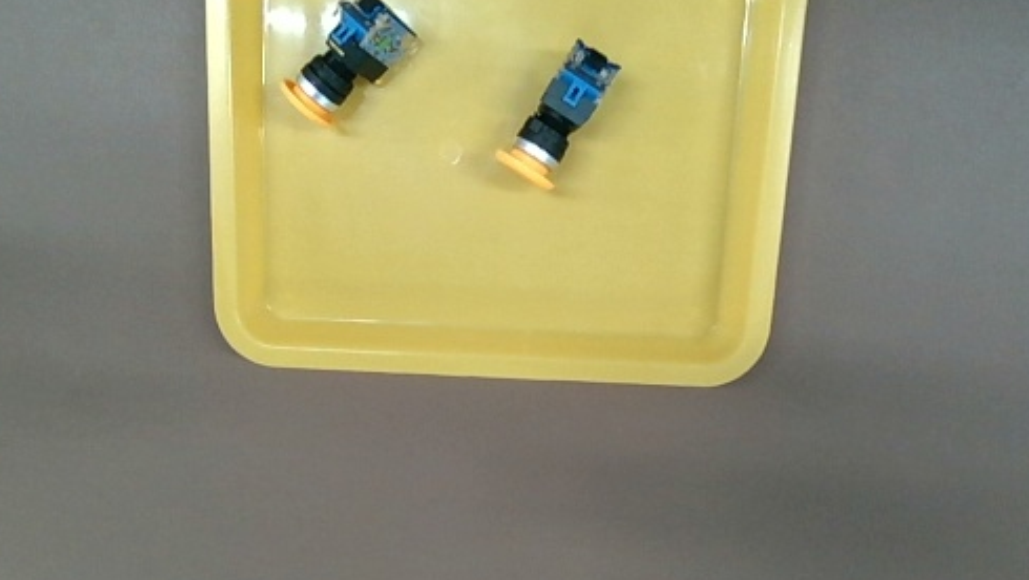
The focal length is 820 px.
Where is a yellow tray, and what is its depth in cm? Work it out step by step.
Position in the image: (376, 246)
Endpoints: (211, 132), (788, 152)
Apparent size = √((788 - 211)² + (152 - 132)²) = 577 px
True size ≈ 33.9 cm
Distance = focal length · true size / apparent size = 820 · 33.9 / 577 = 48.2 cm
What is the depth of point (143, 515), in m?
0.555
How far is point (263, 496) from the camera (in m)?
0.549
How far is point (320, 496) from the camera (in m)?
0.547
